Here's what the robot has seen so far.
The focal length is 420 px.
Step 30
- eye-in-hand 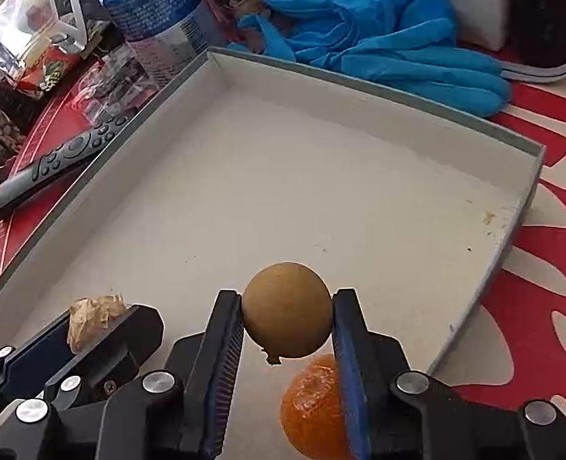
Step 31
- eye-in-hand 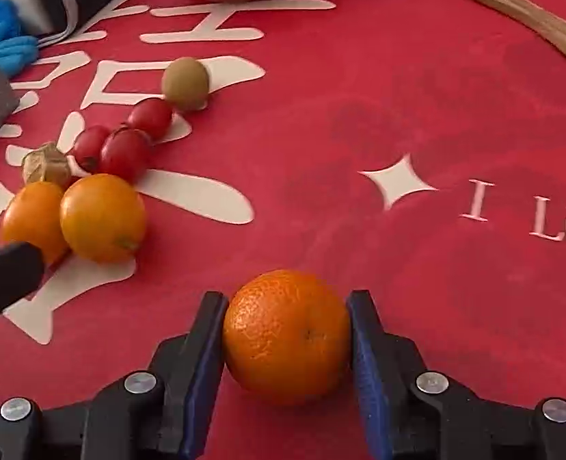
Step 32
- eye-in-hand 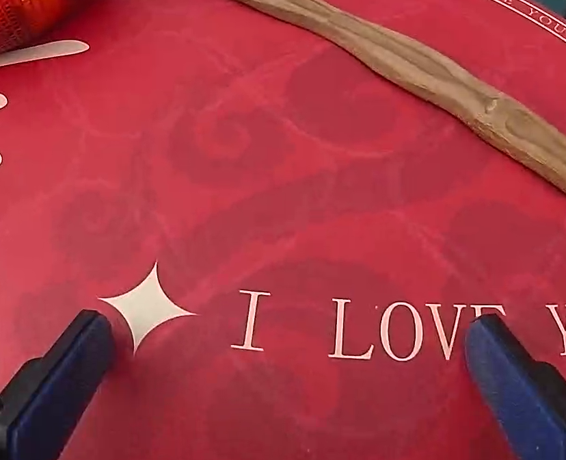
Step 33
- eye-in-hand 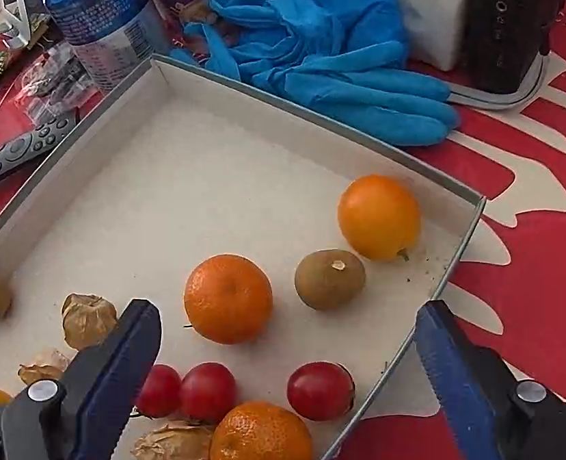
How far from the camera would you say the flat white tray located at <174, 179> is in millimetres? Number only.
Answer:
228
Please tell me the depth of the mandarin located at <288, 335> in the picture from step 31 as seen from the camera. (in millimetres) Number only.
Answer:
98
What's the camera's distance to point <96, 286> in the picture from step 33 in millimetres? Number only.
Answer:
206
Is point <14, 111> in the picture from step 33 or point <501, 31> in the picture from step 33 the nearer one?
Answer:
point <501, 31> in the picture from step 33
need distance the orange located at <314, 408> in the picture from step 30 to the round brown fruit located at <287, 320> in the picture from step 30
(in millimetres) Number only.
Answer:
34
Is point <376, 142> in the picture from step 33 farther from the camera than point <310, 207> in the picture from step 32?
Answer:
yes
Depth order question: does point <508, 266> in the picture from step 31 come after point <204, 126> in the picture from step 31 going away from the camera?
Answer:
no
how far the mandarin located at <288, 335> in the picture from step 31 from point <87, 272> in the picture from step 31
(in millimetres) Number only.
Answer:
105
